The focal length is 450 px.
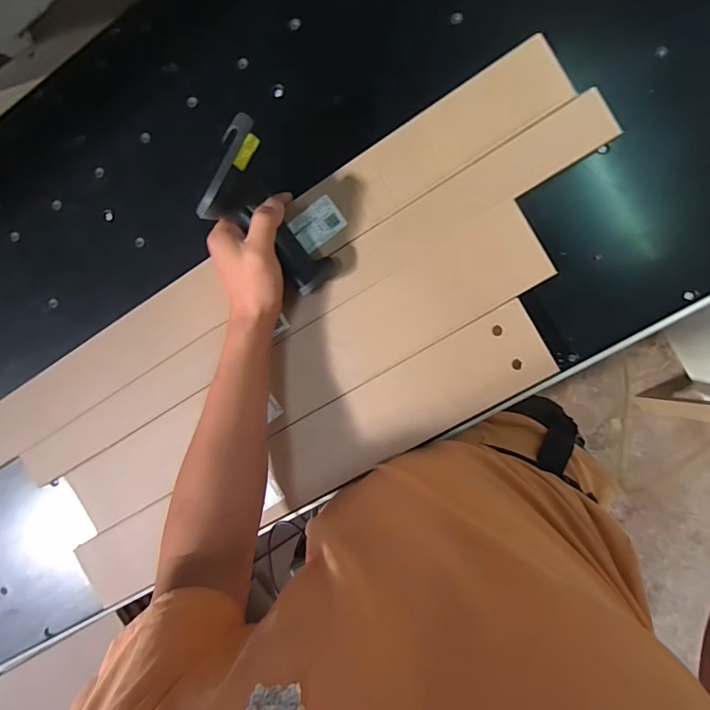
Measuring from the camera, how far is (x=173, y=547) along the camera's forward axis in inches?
15.97

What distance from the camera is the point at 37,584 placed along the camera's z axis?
629 mm

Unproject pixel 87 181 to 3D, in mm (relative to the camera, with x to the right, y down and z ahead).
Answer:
(-316, -204, 534)

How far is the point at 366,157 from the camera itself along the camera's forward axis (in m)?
0.47

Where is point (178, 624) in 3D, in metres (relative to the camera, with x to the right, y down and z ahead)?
(-0.129, 0.196, 0.329)

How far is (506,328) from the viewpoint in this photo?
46.1cm

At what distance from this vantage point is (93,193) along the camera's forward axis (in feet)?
1.76

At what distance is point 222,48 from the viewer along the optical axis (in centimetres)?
49.4

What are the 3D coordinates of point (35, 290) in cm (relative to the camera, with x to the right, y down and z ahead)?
(-40.2, -8.1, 56.8)

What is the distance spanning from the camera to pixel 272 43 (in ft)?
1.60

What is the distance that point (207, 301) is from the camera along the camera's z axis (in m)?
0.52

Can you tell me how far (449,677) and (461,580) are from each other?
60 mm

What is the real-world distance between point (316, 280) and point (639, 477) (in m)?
1.43

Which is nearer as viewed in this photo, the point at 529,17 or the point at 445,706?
the point at 445,706

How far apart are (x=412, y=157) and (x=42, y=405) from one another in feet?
1.73

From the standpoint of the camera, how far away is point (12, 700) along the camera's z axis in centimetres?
110.2

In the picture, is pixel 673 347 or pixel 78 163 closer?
pixel 78 163

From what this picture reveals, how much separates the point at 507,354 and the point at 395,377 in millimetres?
118

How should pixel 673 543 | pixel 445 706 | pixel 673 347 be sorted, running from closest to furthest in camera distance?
pixel 445 706 < pixel 673 347 < pixel 673 543

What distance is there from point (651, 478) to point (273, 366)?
143.4 cm

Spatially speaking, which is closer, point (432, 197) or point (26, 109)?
point (432, 197)

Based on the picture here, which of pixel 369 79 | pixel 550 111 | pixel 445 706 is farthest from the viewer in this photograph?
pixel 369 79

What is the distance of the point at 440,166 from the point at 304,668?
42.9 cm
